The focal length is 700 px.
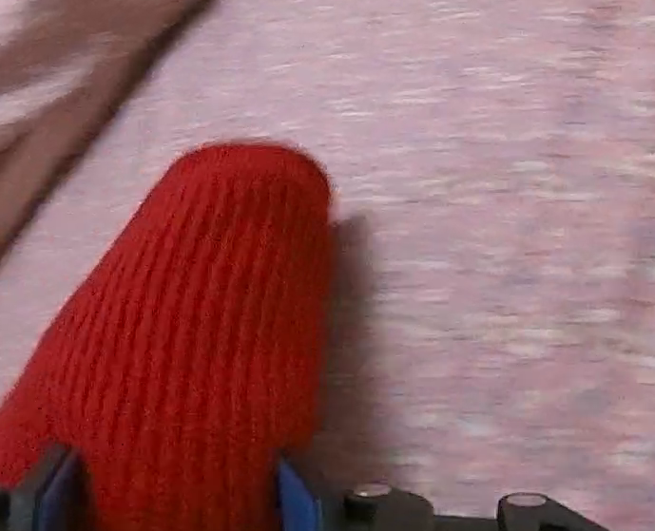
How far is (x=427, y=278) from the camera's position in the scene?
0.788ft

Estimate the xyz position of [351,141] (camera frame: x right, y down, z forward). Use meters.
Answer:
(0.012, -0.057, 0.323)

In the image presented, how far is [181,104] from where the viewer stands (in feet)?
1.760

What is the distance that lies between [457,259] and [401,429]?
0.196 feet

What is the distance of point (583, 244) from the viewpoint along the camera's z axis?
0.649 feet

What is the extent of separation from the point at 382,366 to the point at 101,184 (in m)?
0.410

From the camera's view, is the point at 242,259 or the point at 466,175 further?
the point at 466,175

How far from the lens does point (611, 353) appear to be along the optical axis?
0.568 ft

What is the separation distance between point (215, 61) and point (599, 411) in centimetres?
43.9

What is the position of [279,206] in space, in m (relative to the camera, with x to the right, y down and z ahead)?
(-0.014, -0.017, 0.209)

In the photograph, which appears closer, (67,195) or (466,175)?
(466,175)

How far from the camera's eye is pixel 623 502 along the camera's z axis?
5.88 inches

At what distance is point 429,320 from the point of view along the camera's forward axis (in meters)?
0.231

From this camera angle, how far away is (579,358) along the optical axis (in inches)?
7.09

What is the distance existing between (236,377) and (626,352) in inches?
3.89

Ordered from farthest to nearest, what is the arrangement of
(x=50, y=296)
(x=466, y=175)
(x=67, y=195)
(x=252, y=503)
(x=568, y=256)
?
1. (x=67, y=195)
2. (x=50, y=296)
3. (x=466, y=175)
4. (x=568, y=256)
5. (x=252, y=503)

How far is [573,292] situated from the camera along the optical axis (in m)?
0.193

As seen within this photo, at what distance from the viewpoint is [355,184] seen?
0.989 ft

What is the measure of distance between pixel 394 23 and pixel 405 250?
15.6 cm

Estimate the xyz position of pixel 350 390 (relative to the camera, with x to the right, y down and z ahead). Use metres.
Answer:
(0.008, 0.042, 0.237)

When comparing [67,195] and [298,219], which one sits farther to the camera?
[67,195]

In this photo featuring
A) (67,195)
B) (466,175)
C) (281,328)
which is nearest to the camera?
(281,328)

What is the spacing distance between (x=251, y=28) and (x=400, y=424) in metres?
0.382
